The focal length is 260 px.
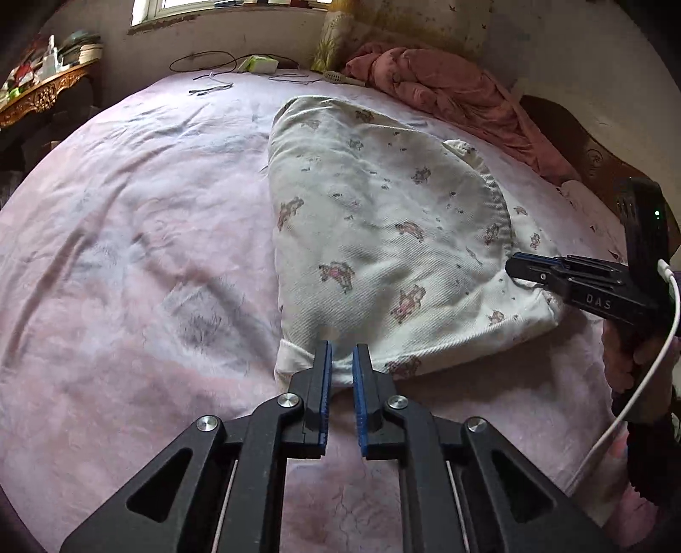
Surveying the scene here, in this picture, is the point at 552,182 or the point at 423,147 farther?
the point at 552,182

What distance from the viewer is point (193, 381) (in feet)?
0.37

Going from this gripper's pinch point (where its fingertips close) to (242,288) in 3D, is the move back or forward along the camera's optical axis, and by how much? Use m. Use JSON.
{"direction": "forward", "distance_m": 0.030}

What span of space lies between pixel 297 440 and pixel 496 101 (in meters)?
1.23

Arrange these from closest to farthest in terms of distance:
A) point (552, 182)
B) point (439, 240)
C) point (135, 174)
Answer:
1. point (439, 240)
2. point (135, 174)
3. point (552, 182)

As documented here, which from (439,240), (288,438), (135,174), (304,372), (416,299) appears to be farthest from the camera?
(135,174)

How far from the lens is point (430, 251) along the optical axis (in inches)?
6.68

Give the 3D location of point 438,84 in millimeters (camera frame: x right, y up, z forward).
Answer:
(375, 757, 727)

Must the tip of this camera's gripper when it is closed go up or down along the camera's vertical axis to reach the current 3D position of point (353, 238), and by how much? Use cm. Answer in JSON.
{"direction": "up", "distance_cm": 6.3}

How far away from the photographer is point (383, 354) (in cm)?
13.1

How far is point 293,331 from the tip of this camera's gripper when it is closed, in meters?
0.03

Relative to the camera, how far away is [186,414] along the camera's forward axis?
3.97 inches

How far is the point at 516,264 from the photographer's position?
0.629ft

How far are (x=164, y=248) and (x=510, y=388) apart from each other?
28.4 cm

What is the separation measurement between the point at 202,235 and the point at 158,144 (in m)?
0.23

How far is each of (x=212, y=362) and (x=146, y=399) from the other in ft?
0.15

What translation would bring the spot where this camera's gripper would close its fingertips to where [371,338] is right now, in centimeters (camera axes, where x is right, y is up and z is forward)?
(1.7, 0.6, 0.6)

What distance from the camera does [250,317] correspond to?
0.15 metres

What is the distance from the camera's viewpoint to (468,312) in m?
0.15

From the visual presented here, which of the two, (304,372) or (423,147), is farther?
(423,147)

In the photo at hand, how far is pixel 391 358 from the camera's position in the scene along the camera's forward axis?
12.7 centimetres

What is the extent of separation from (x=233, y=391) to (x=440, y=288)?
13.2cm

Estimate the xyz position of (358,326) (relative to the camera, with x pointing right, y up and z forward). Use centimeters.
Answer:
(1.0, -2.2, 13.6)

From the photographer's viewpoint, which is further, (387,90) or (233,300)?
(387,90)

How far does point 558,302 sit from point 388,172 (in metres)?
0.19

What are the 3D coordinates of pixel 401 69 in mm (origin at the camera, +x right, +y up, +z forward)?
(220, 770, 684)

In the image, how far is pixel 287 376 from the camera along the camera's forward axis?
0.388ft
